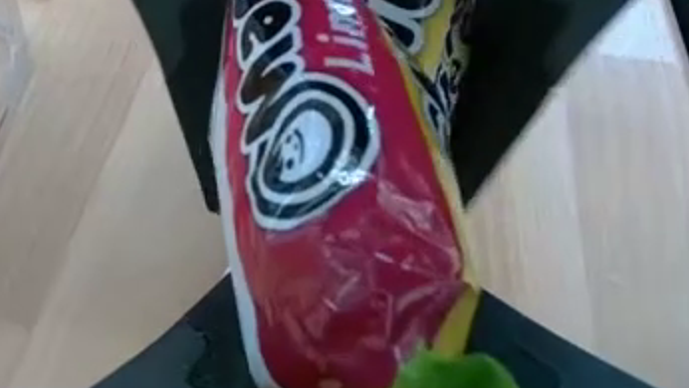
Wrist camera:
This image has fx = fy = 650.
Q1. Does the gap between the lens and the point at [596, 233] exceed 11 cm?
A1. Yep.

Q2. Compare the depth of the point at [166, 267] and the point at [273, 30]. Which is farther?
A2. The point at [166, 267] is more distant.

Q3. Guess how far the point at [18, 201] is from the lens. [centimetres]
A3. Estimated at 17.8 cm.

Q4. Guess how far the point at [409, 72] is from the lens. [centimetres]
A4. About 8.3 cm.

